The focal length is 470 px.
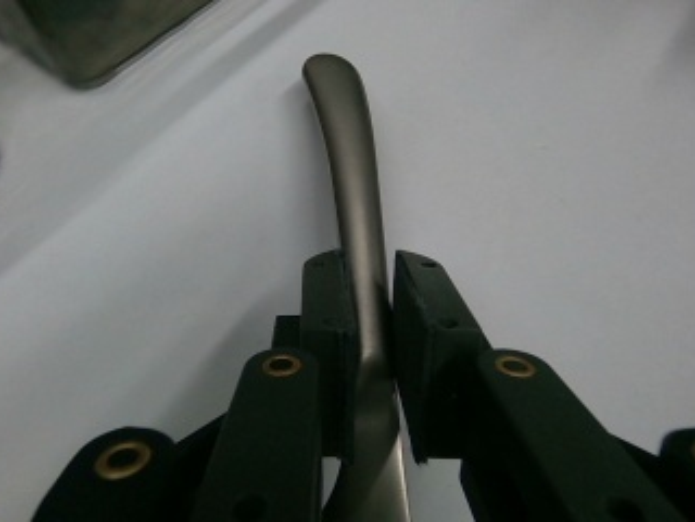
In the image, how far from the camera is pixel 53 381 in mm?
115

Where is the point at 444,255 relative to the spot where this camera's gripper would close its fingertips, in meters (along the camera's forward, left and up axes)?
(0.028, -0.024, 0.009)

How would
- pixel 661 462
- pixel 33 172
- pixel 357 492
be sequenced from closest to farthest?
pixel 661 462, pixel 357 492, pixel 33 172

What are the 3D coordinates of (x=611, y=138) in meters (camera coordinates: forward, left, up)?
(0.170, -0.093, 0.043)

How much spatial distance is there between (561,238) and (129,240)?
5.14 inches

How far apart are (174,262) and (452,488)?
0.092 m

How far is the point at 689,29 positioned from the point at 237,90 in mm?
189

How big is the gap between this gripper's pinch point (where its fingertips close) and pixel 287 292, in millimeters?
28

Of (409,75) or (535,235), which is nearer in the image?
(535,235)

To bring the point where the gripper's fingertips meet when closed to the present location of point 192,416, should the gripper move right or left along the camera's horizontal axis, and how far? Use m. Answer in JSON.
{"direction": "left", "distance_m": 0.043}

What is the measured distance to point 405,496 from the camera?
0.090 metres

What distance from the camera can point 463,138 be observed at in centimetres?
16.3

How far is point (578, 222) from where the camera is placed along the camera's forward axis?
152 millimetres

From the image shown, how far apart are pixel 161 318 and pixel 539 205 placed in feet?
0.394

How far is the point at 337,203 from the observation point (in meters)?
0.116

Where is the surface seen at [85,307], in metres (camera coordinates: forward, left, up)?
(0.124, 0.071, -0.013)

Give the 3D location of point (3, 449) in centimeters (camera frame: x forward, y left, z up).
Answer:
(10.7, 8.1, -4.4)

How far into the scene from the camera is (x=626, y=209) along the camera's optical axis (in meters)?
0.157

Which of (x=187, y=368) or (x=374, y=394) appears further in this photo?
(x=187, y=368)

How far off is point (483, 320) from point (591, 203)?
59 millimetres

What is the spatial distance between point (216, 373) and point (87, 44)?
0.112 m

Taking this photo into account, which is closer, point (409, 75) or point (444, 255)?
point (444, 255)

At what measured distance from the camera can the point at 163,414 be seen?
0.114m

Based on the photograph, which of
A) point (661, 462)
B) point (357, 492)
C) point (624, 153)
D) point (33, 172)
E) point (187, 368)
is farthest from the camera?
point (624, 153)

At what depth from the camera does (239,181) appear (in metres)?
0.147

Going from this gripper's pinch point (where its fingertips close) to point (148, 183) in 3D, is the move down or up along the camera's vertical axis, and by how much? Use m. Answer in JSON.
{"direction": "up", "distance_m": 0.031}

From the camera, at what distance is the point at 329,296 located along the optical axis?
8.7cm
